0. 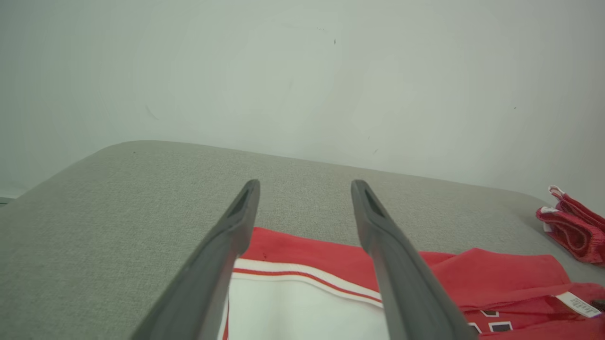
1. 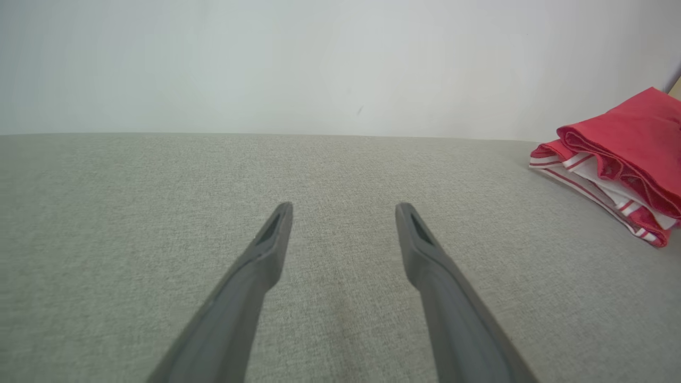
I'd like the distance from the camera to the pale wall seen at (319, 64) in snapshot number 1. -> 43.9 cm
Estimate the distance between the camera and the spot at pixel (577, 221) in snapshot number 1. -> 25.4 cm
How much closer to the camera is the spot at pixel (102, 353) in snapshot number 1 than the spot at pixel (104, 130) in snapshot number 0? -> 44.3 cm
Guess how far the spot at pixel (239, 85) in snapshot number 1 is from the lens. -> 41.3 cm
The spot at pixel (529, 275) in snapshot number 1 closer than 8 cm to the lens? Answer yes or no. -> no
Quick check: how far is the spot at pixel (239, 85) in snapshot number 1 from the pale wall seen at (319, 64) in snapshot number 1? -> 13.6 cm
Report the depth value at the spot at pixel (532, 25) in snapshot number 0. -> 52.1 cm
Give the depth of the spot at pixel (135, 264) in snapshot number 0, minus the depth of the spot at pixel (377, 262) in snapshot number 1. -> 3.8 cm
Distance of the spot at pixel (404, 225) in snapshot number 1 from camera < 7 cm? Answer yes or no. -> no
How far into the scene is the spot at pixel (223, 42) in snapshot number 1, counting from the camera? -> 37.4 cm
